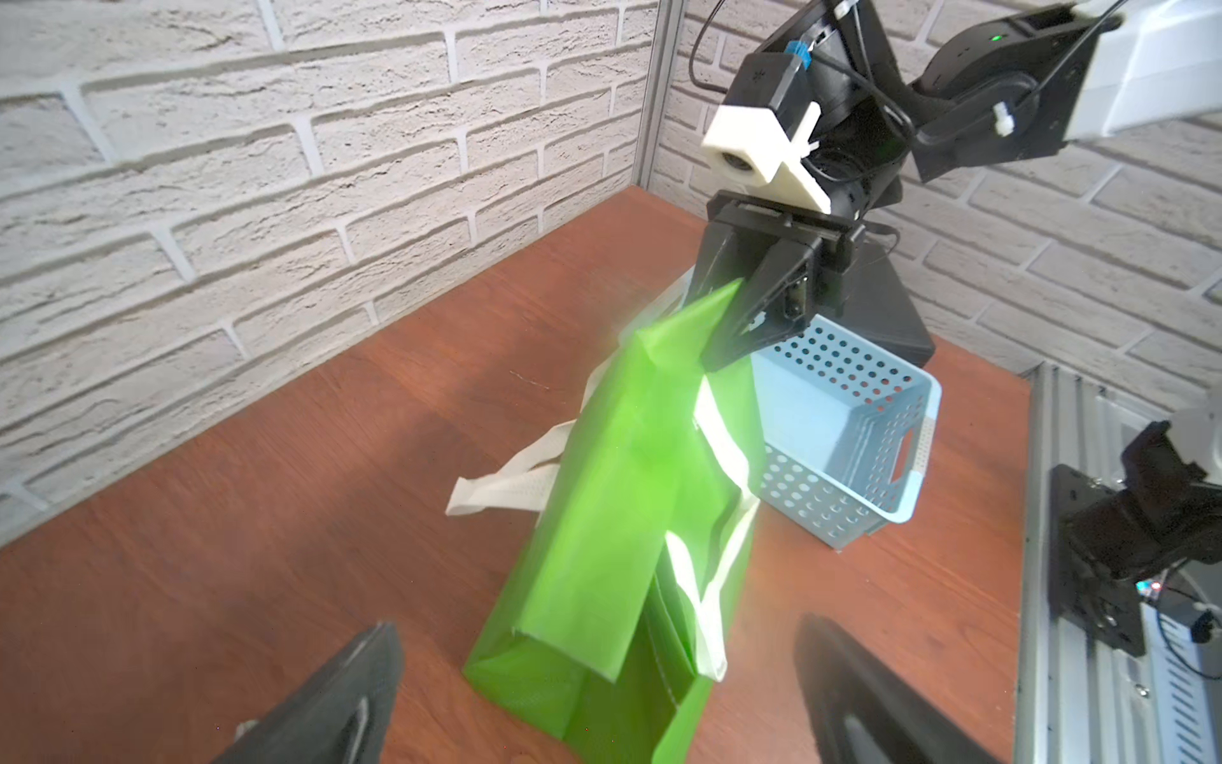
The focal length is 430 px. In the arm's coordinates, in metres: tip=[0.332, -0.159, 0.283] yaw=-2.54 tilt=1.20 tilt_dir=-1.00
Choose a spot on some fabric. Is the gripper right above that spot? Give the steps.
Fabric: at (615, 503)
Spot straight below the gripper: (565, 747)
Gap right in the picture ≈ 0.008 m
Gap up in the picture ≈ 0.050 m
Picture right, in the arm's axes = (cos(yaw), sin(yaw)) = (cos(-2.54), sin(-2.54)) = (-0.824, -0.566)
Picture up, in the arm's axes = (-sin(yaw), cos(yaw)) = (0.566, -0.824)
Move = gap right × picture right + gap up × picture up = 0.008 × (-0.824, -0.566) + 0.050 × (0.566, -0.824) = (0.022, -0.046) m
Goal = tip + move = (0.332, -0.159) + (0.022, -0.046) = (0.354, -0.205) m
Distance to move = √(0.022² + (-0.046)²) = 0.051 m
Lined up (within 0.02 m)? 0.051 ≥ 0.02, so no
